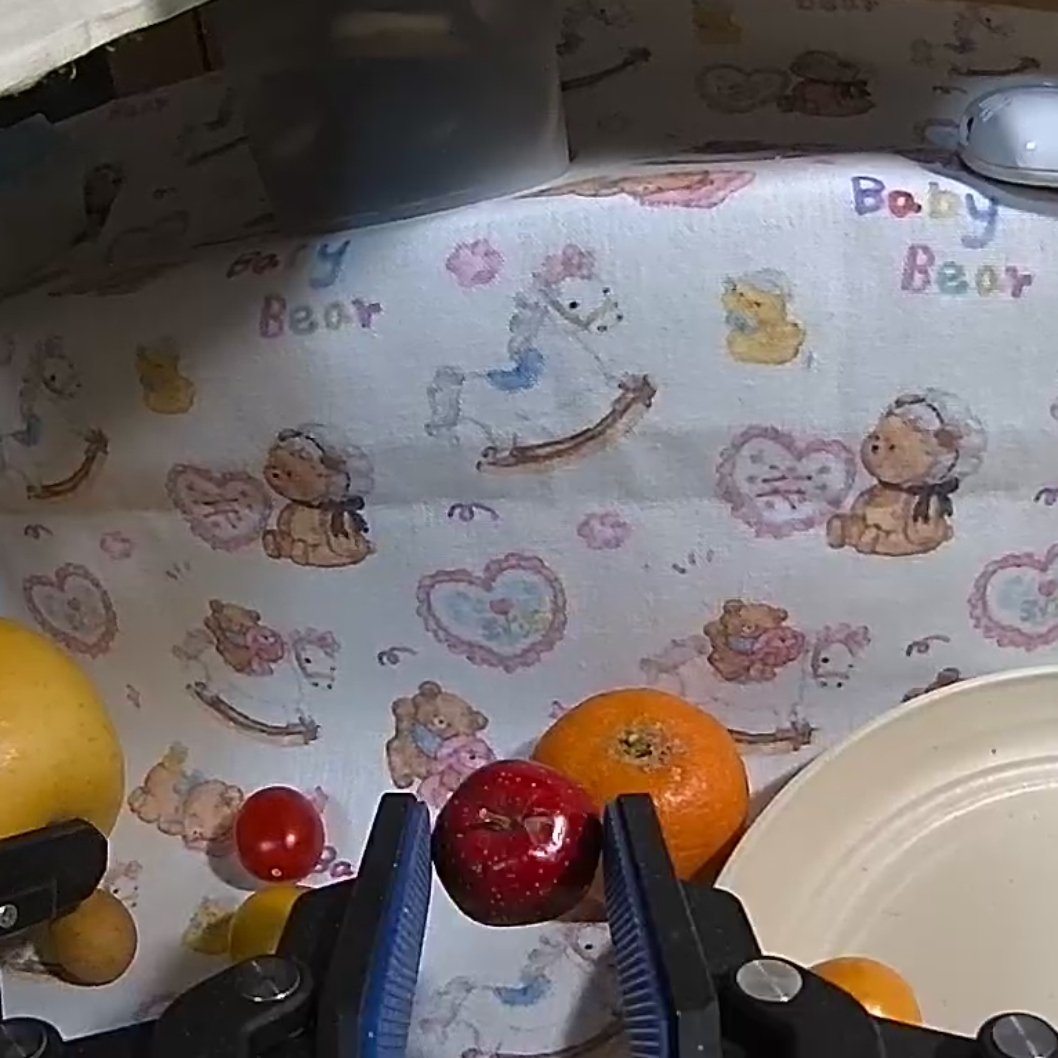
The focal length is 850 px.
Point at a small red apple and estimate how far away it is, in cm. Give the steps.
Position in the image: (522, 840)
Endpoints: (517, 760), (517, 926)
Size in the image = 926 - 760 = 166 px
Physical size: about 2.5 cm
Depth = focal length * physical size / size in the image = 850 * 2.5 / 166 = 12.8 cm
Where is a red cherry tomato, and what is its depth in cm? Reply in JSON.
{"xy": [281, 830], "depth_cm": 20.0}
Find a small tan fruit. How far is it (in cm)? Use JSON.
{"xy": [91, 935], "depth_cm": 17.6}
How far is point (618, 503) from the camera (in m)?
0.180
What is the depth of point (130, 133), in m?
0.269
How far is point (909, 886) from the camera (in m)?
0.162
